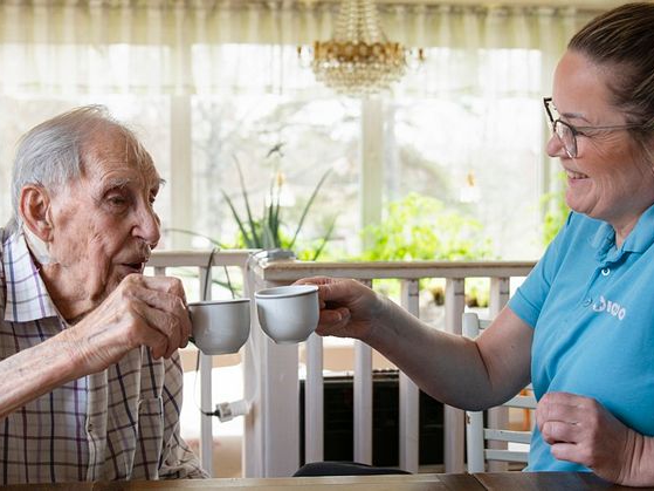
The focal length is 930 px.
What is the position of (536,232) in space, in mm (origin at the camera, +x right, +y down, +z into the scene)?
(1576, -97, 6995)

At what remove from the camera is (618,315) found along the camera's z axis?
120 centimetres

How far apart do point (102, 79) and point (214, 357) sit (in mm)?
3380

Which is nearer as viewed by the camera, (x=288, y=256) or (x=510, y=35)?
(x=288, y=256)

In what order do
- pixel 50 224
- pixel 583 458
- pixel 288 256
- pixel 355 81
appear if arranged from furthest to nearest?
1. pixel 355 81
2. pixel 288 256
3. pixel 50 224
4. pixel 583 458

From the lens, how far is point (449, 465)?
2.41 metres

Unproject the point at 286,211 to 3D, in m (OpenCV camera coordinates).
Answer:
(-0.30, -0.24, 6.73)

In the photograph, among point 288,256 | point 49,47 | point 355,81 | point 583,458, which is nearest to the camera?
point 583,458

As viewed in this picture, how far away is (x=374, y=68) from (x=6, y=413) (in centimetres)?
406

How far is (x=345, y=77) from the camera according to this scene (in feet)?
16.7

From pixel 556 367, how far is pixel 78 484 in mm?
674

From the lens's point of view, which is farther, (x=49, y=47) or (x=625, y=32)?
(x=49, y=47)

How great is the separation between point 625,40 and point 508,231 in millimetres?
5874

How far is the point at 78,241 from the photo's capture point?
57.7 inches

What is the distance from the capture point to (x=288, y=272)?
2140 mm

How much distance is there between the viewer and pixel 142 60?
628 centimetres

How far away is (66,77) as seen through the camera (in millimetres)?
6187

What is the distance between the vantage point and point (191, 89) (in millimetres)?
6337

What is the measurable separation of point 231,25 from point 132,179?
200 inches

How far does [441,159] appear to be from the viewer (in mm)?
6935

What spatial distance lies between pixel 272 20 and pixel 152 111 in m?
1.05

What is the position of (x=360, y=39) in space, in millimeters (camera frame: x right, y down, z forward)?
(191, -1157, 5236)

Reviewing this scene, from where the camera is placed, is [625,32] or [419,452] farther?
[419,452]
